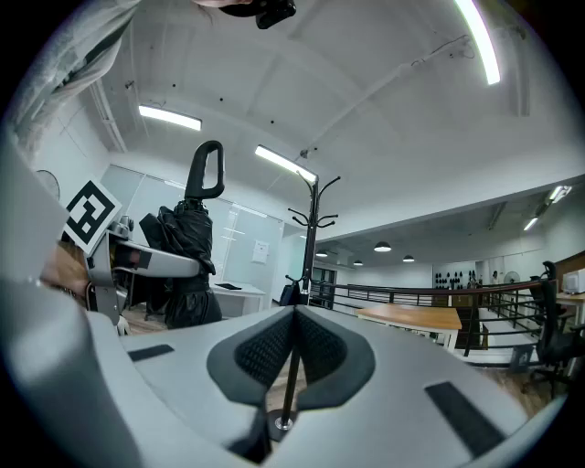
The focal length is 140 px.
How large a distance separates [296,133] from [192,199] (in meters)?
3.246

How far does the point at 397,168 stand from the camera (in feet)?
8.107

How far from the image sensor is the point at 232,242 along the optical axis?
9.522 ft

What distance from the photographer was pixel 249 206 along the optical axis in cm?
331.3

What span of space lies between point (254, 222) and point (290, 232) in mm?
1167

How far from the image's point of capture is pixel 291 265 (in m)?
3.911

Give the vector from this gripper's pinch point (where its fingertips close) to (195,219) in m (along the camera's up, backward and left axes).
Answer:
(0.075, -0.063, 0.134)

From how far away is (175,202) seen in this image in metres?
2.428

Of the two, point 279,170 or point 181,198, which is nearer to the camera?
point 181,198

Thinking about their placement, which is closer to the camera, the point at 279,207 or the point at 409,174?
the point at 409,174

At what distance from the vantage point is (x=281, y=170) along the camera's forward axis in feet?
11.775

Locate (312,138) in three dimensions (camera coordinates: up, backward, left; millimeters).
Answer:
(2142, -2670, -372)

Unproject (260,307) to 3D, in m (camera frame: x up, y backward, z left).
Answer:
(-1.095, -1.912, 0.533)

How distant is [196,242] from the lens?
16.5cm

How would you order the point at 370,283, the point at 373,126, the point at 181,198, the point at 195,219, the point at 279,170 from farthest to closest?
the point at 370,283, the point at 279,170, the point at 181,198, the point at 373,126, the point at 195,219

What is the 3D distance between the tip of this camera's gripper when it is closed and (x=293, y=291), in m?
0.692

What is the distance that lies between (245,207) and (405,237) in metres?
6.356

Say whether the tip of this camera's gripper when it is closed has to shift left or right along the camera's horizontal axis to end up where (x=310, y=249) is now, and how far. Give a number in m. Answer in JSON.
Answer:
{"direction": "right", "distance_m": 0.097}

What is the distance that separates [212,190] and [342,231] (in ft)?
11.223

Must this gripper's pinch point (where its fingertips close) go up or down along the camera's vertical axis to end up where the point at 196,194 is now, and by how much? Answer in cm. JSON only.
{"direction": "up", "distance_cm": 11.6}

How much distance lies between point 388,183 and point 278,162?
2408mm

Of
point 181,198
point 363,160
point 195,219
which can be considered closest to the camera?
point 195,219

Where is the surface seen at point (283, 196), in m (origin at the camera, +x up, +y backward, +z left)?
(1.127, -3.863, 0.330)

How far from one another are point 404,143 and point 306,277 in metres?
3.529

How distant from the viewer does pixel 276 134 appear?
104.60 inches

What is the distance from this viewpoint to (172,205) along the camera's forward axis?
7.840 ft
